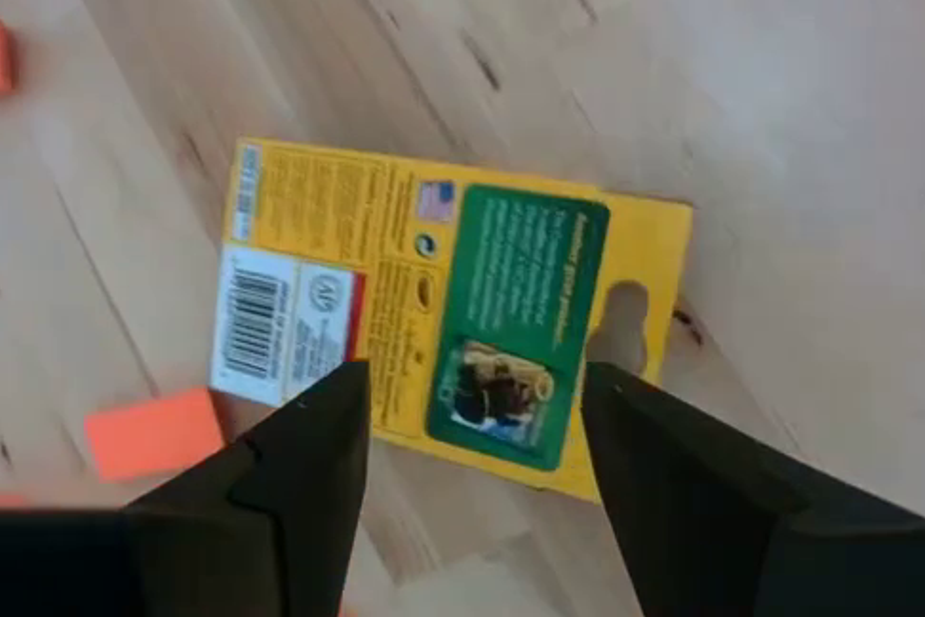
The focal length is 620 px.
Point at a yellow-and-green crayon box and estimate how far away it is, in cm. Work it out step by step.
Location: (438, 317)
Endpoints: (222, 272), (663, 356)
Apparent size = sqrt((663 - 222)^2 + (356 - 272)^2) = 449 px
True size ≈ 11.5 cm
Depth = focal length * true size / apparent size = 620 * 11.5 / 449 = 15.9 cm
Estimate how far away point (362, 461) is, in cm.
9.7
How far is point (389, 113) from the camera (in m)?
0.16
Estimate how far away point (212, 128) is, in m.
0.18
